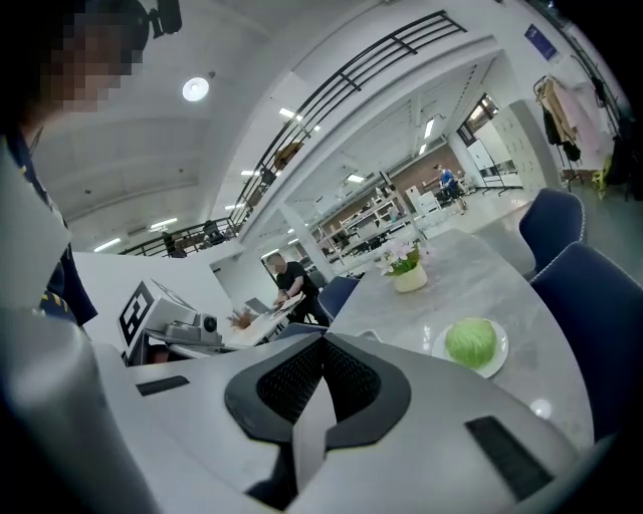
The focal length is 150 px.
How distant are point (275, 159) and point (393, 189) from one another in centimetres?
280.7

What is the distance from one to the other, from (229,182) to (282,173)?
286.3cm

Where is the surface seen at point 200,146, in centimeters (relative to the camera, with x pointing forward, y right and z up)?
(296.4, -341.2, 314.0)

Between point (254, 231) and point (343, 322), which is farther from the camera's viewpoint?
point (254, 231)

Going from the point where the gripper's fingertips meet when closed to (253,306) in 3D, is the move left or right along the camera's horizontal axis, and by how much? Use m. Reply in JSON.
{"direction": "left", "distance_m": 0.680}

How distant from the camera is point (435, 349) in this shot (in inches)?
9.94

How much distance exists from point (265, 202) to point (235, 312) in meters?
3.03

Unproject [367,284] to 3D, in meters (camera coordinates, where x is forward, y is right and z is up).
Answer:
(0.828, 0.253, -0.151)

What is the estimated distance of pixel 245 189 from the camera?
3.98 m

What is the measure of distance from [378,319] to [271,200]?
3.66m

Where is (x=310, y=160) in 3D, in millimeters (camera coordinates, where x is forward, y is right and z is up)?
(2598, -218, 1875)

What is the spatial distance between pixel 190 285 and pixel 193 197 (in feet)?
14.37

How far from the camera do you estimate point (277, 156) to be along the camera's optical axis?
3140 mm

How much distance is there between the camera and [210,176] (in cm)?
393.2

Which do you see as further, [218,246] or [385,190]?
[218,246]

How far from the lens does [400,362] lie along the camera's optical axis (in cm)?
6.3

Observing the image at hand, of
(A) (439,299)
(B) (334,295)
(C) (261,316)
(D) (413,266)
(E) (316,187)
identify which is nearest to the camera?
(A) (439,299)

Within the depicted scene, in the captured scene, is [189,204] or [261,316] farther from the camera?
[189,204]

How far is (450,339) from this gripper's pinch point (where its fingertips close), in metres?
0.30

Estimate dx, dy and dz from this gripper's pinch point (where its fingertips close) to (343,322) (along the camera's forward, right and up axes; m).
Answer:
(0.500, 0.094, -0.220)

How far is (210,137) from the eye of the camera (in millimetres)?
2856

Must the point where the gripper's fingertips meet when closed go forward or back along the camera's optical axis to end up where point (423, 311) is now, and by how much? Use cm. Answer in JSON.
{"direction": "forward", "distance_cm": 27.6}

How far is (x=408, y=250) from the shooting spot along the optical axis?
18.22 inches

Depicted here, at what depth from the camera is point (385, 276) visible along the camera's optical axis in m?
0.77

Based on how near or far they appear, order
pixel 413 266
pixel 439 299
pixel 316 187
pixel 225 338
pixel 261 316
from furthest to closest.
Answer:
pixel 316 187, pixel 225 338, pixel 261 316, pixel 413 266, pixel 439 299

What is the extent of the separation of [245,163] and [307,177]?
2643mm

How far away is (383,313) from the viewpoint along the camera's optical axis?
1.640 ft
